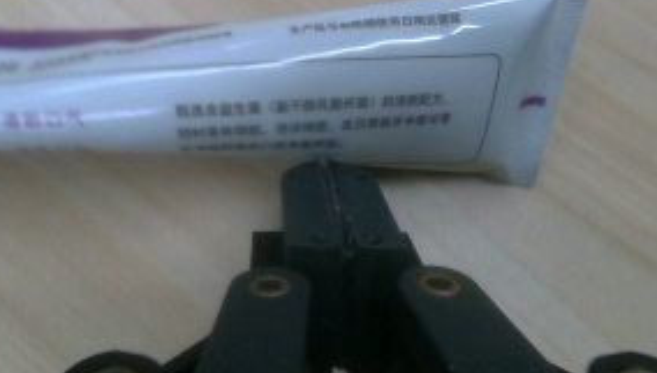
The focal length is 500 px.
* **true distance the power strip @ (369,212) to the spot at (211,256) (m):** can't see any power strip
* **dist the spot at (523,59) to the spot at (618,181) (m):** 0.048
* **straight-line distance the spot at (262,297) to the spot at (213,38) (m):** 0.055
